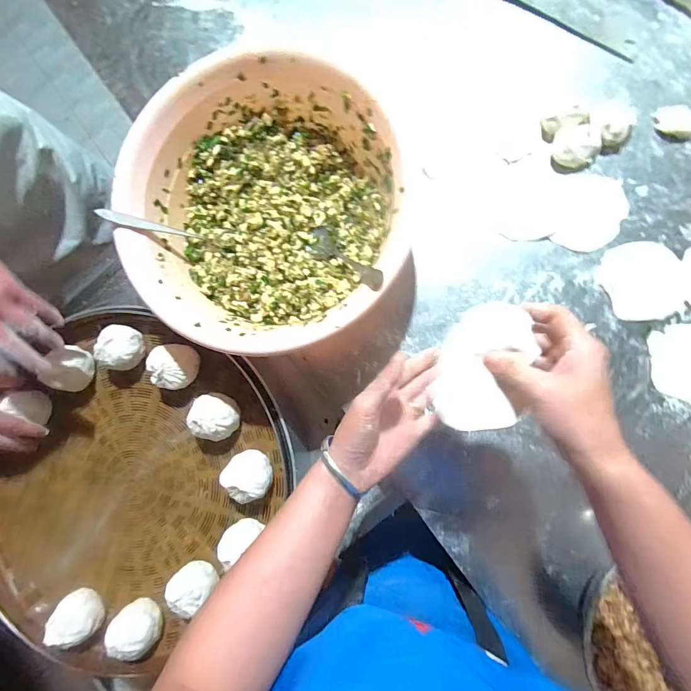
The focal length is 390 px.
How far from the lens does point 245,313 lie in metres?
0.506

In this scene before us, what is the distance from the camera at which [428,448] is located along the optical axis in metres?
0.523

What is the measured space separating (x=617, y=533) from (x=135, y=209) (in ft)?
1.830

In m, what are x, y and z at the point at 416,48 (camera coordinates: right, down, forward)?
(0.092, -0.385, 0.505)

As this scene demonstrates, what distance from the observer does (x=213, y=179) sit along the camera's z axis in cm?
51.8

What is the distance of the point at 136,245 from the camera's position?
0.459 meters

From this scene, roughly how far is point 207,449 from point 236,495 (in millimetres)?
102

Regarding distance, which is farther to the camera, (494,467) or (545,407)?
(494,467)

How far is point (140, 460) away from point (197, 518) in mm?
121

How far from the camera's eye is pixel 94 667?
1.793ft

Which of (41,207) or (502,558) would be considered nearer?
(502,558)

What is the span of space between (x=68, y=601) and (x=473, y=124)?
0.853m

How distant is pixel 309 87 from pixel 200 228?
0.737 ft

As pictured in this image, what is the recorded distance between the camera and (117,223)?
1.496 ft

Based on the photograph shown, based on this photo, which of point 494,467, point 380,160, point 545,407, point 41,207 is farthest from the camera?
point 41,207

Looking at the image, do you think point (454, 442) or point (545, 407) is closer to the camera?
point (545, 407)

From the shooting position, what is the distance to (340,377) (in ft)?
1.713

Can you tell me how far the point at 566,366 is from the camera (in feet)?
0.935

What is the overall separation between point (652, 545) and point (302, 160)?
526 millimetres

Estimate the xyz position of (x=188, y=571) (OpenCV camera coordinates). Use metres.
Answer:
(-0.217, 0.312, 0.537)

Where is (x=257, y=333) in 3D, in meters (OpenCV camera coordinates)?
(-0.100, -0.014, 0.438)

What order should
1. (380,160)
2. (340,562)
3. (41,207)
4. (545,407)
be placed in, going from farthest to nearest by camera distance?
1. (41,207)
2. (340,562)
3. (380,160)
4. (545,407)

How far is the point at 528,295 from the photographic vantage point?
0.509 metres
